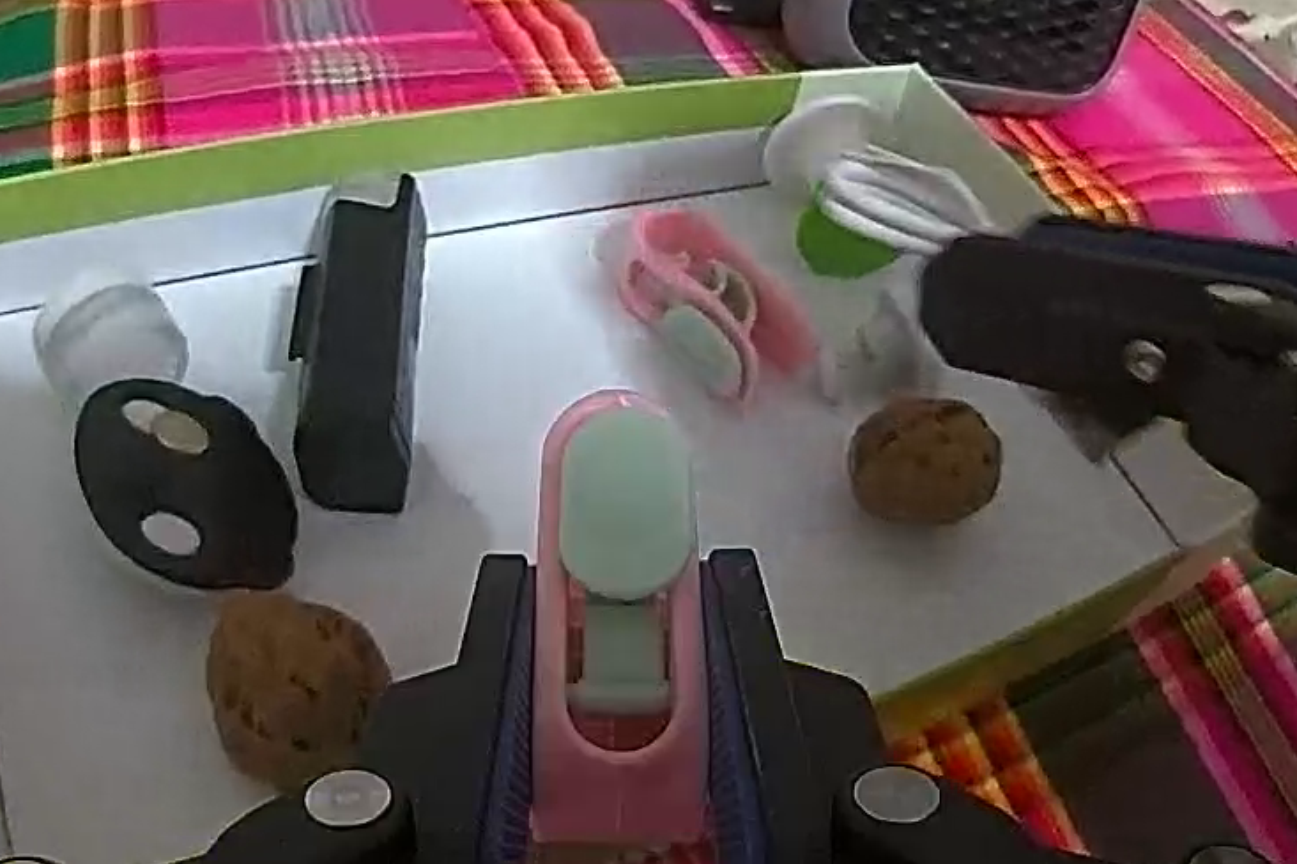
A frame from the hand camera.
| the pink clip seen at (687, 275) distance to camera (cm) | 23 |
